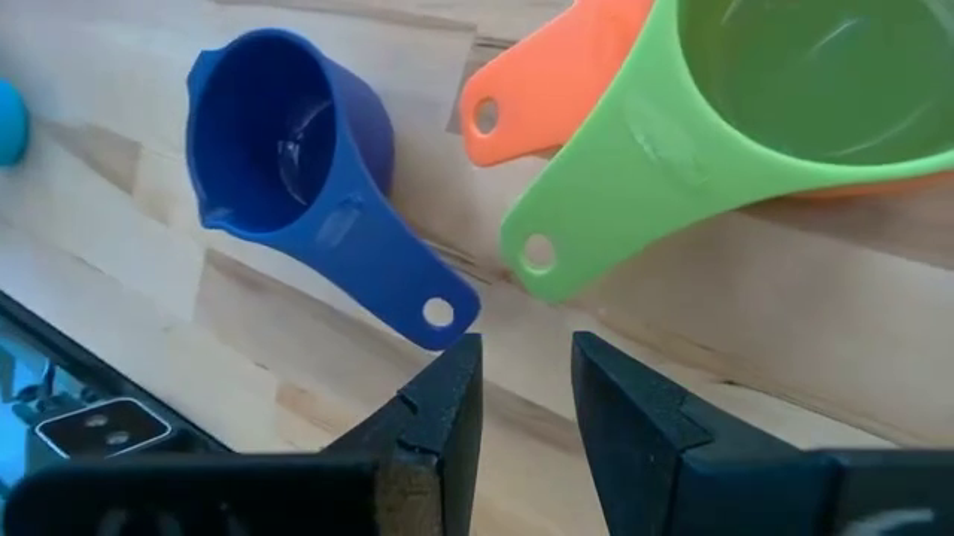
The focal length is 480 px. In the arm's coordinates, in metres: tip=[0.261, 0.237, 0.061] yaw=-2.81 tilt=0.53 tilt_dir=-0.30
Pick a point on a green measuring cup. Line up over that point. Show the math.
Green measuring cup: pixel (780, 97)
Spot straight below the gripper: (602, 309)
Offset right in the picture ≈ 0.054 m
Offset up in the picture ≈ 0.068 m
Picture right, in the arm's axes = (cos(yaw), sin(yaw)) = (cos(-2.81), sin(-2.81)) = (-0.946, -0.326)
Picture up, in the arm's axes = (-sin(yaw), cos(yaw)) = (0.326, -0.946)
Move = offset right · picture right + offset up · picture up = 0.054 · (-0.946, -0.326) + 0.068 · (0.326, -0.946) = (-0.029, -0.082) m
New position = tip + move = (0.261, 0.237) + (-0.029, -0.082) = (0.232, 0.155) m
Length of the move = √((-0.029)² + (-0.082)²) = 0.087 m
Already lined up (within 0.02 m)? 0.087 ≥ 0.02, so no
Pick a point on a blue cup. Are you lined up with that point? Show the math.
Blue cup: pixel (15, 124)
Spot straight below the gripper: (602, 309)
Offset right in the picture ≈ -0.374 m
Offset up in the picture ≈ 0.100 m
Picture right, in the arm's axes = (cos(yaw), sin(yaw)) = (cos(-2.81), sin(-2.81)) = (-0.946, -0.326)
Picture up, in the arm's axes = (-sin(yaw), cos(yaw)) = (0.326, -0.946)
Move = offset right · picture right + offset up · picture up = -0.374 · (-0.946, -0.326) + 0.100 · (0.326, -0.946) = (0.386, 0.027) m
New position = tip + move = (0.261, 0.237) + (0.386, 0.027) = (0.647, 0.264) m
Length of the move = √(0.386² + 0.027²) = 0.387 m
Lined up (within 0.02 m)? 0.387 ≥ 0.02, so no
